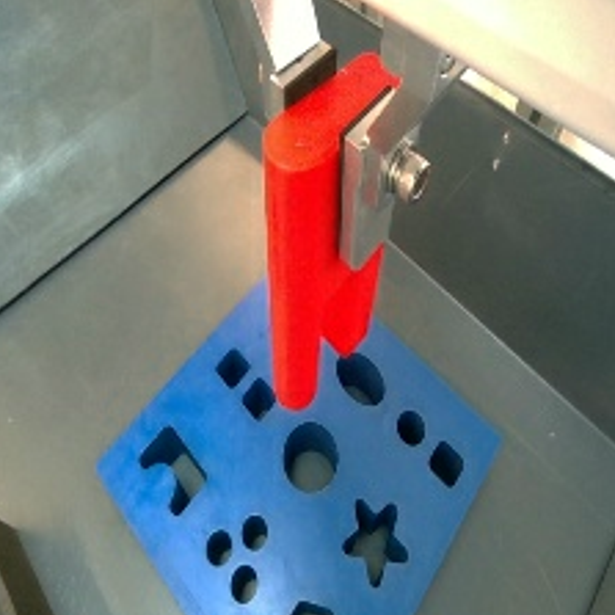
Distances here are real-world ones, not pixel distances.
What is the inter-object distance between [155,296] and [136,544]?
0.623 ft

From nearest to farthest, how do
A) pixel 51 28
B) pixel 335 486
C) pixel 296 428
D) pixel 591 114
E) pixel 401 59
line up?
pixel 591 114 < pixel 401 59 < pixel 335 486 < pixel 296 428 < pixel 51 28

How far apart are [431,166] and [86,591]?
414 mm

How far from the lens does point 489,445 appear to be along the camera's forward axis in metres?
0.34

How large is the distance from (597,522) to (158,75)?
55.6 centimetres

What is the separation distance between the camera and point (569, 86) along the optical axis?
0.205ft

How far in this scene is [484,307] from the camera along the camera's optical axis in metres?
0.43

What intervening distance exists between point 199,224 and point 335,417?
0.26 metres

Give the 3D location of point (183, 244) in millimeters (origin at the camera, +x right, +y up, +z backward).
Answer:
(-142, 55, -492)

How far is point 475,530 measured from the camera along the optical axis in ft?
1.17

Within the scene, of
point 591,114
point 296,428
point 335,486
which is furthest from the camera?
point 296,428

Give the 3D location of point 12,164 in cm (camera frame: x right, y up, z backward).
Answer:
(-29.2, 10.7, -42.2)

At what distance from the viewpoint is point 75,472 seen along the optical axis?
0.38m

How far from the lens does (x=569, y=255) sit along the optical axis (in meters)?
0.36

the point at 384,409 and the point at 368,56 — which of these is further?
the point at 384,409

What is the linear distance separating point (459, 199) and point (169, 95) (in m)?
0.35

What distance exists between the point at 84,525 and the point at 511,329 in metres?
0.41

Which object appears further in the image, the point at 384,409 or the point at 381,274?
the point at 381,274

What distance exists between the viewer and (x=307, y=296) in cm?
14.1

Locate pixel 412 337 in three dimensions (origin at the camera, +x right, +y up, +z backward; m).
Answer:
(0.106, -0.023, -0.436)

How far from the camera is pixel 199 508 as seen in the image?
0.32m

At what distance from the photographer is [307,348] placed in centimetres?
15.9
